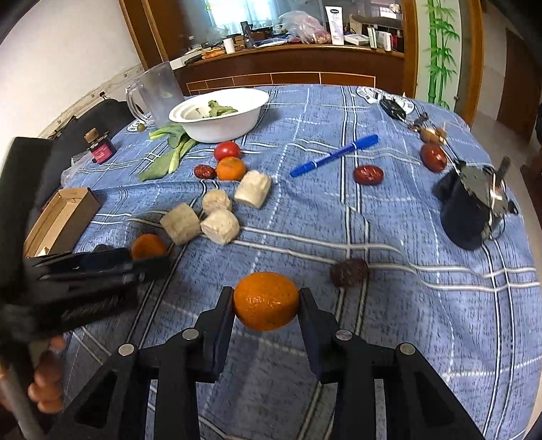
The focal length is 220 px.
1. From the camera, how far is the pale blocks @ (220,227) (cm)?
17.2 cm or so.
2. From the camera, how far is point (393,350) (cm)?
6.6 cm or so.
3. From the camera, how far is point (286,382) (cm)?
10.7 cm or so.
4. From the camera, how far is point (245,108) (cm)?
31.5 cm or so.
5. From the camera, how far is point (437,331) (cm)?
10.0 cm or so.
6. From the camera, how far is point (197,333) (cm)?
7.3 cm or so.
